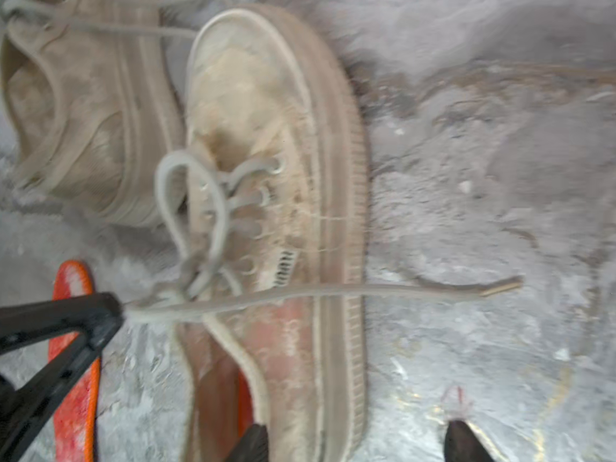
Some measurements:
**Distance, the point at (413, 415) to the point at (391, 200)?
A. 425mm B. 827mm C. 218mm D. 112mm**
D. 112mm

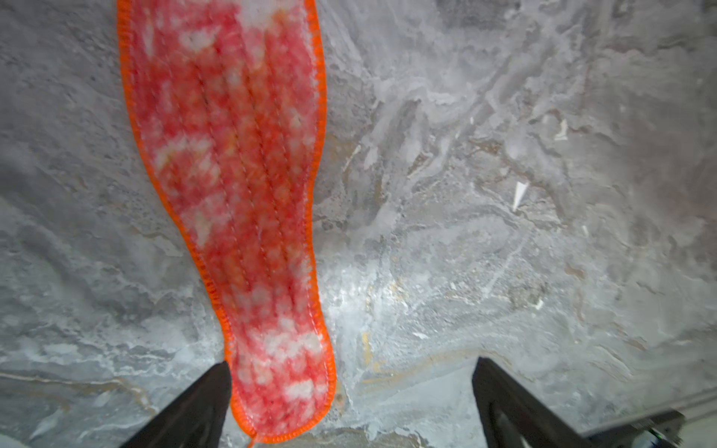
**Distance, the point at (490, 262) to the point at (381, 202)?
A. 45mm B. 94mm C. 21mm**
B. 94mm

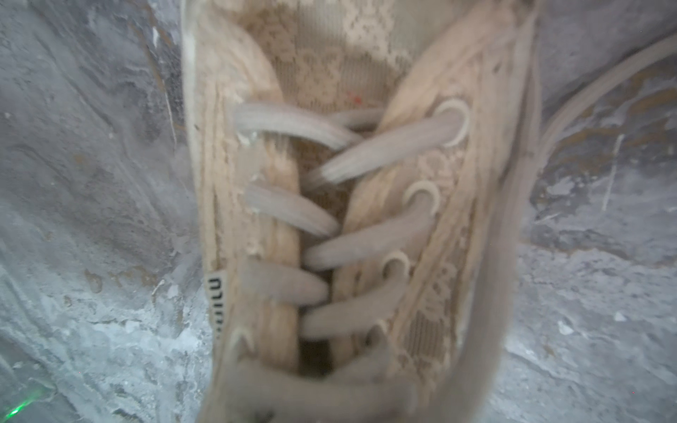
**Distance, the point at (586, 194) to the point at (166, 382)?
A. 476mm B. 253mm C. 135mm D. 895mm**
B. 253mm

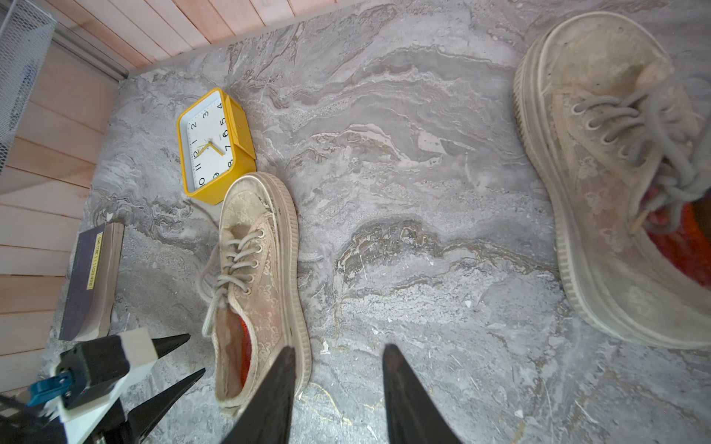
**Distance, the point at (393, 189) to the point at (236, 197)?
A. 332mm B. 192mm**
B. 192mm

